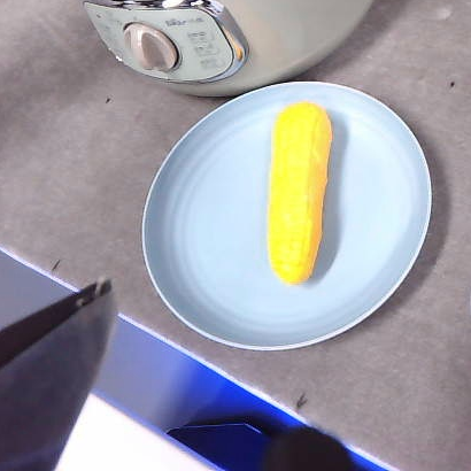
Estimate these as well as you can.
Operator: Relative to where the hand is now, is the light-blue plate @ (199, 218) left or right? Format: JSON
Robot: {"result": "left"}
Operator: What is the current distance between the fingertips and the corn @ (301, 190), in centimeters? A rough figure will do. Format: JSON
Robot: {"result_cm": 21}
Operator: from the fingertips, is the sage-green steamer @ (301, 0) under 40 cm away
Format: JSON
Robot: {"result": true}
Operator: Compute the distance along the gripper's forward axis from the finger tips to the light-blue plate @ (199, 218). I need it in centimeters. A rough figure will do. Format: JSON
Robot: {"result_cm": 24}
